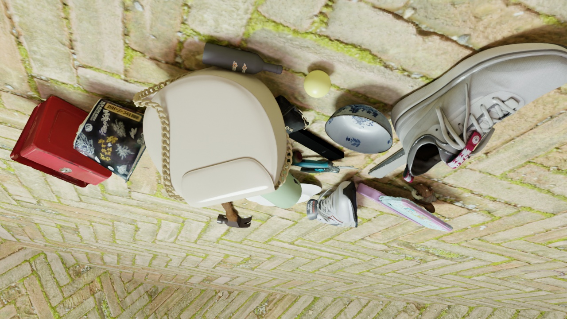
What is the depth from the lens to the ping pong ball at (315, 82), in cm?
59.8
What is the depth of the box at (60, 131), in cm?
79.2
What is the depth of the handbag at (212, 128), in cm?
62.3
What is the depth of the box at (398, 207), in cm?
94.2
